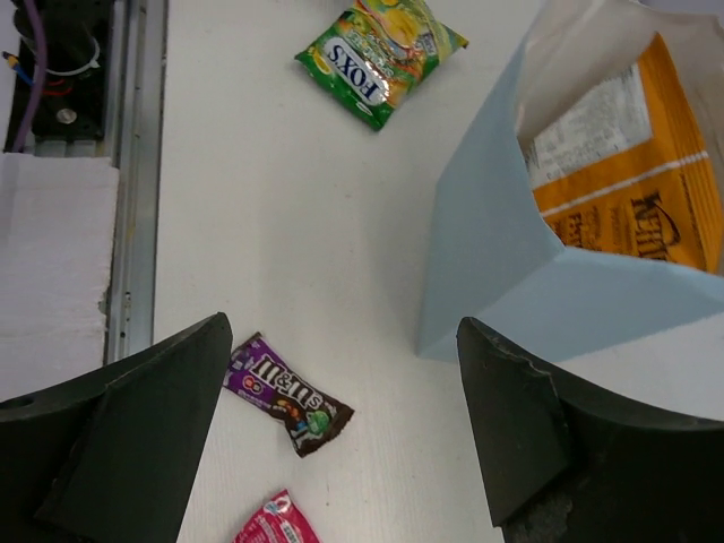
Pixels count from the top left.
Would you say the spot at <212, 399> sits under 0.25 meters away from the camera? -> yes
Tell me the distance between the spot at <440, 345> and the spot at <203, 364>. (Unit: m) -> Somewhere around 0.301 meters.
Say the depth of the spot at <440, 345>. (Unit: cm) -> Somewhere near 39.9 centimeters.
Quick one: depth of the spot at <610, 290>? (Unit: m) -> Roughly 0.240 meters.
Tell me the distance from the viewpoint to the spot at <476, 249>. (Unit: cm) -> Roughly 31.9 centimeters.
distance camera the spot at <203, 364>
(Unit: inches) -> Roughly 4.9 inches from the viewpoint.
